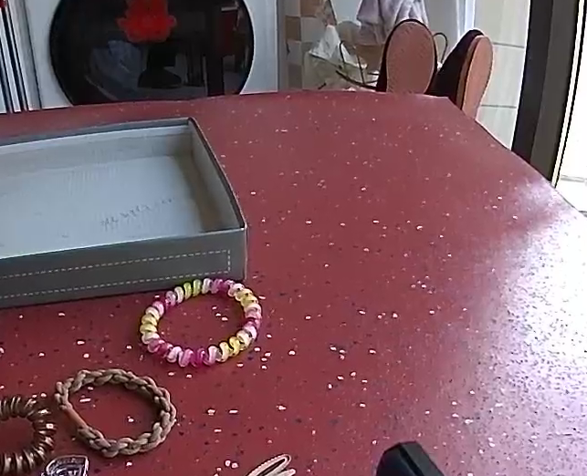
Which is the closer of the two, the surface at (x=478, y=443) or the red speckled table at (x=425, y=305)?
the surface at (x=478, y=443)
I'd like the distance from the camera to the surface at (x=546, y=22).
1012mm
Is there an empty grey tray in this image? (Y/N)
Y
